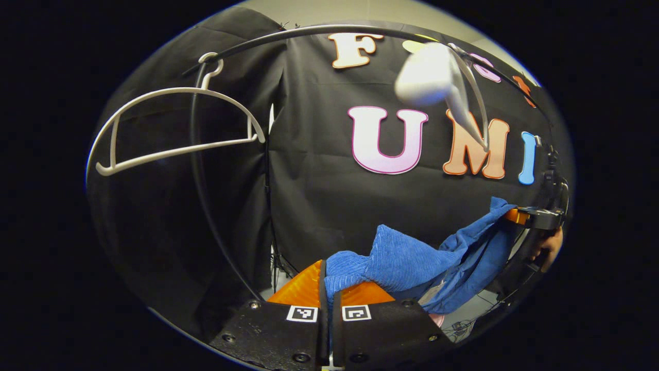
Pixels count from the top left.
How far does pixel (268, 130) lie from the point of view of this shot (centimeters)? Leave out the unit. 68.5
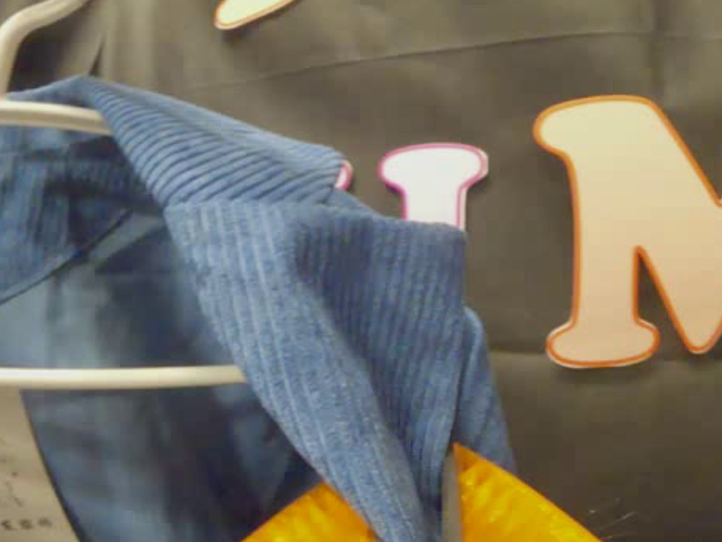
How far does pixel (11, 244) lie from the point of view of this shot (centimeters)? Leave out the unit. 14.6
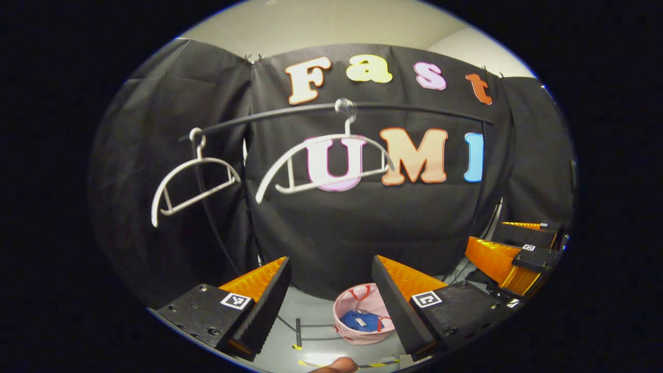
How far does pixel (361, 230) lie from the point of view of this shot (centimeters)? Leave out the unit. 79.8
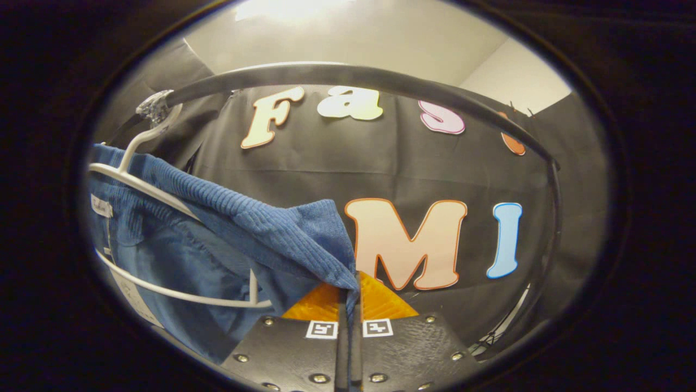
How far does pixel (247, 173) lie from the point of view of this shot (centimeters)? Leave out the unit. 56.3
